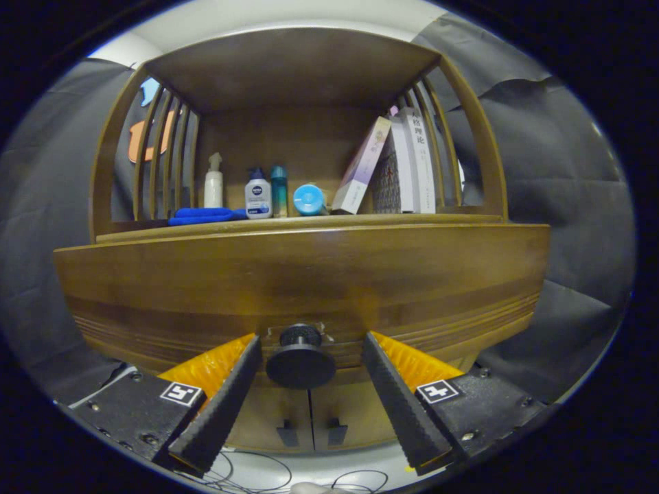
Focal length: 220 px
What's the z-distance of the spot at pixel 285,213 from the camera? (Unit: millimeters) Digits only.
512
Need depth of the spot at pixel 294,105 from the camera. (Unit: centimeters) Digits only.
47.4
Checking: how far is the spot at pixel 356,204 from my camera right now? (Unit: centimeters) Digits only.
38.0
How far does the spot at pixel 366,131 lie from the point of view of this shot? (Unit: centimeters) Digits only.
51.8
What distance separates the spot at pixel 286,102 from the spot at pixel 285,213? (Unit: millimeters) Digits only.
355
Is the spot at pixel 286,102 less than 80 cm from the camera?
yes
